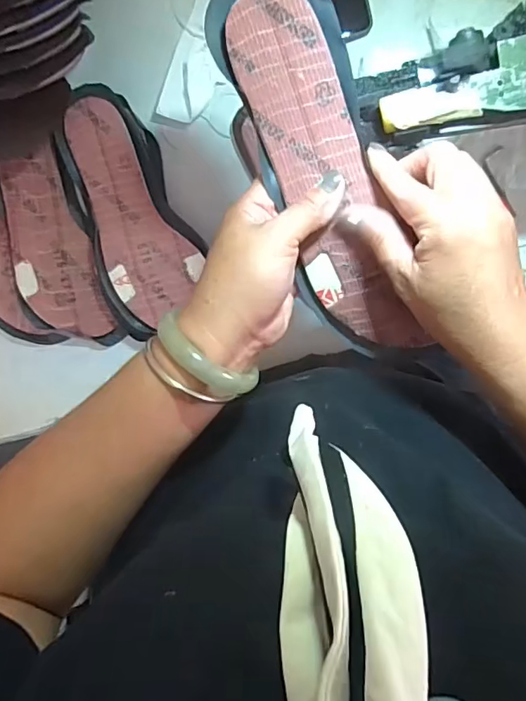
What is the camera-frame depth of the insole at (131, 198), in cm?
49.8
